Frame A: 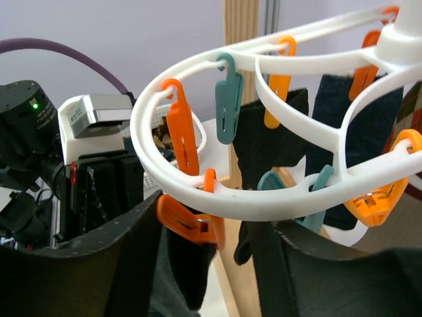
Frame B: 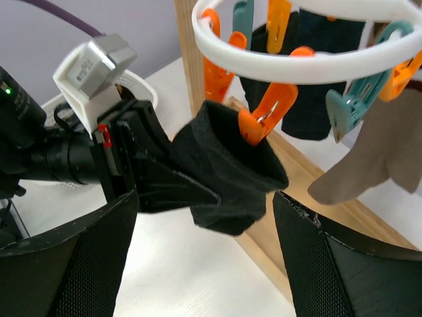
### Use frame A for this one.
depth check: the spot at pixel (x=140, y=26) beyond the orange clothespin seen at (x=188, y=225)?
Yes

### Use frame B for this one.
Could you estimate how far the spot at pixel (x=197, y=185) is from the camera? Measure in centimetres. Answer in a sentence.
From where the picture was taken, the spot at pixel (x=197, y=185) is about 24.8 cm away.

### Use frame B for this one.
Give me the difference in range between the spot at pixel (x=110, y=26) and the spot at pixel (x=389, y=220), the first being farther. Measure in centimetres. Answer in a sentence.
Along the viewing axis, the spot at pixel (x=110, y=26) lies beyond the spot at pixel (x=389, y=220) by 16.3 cm.

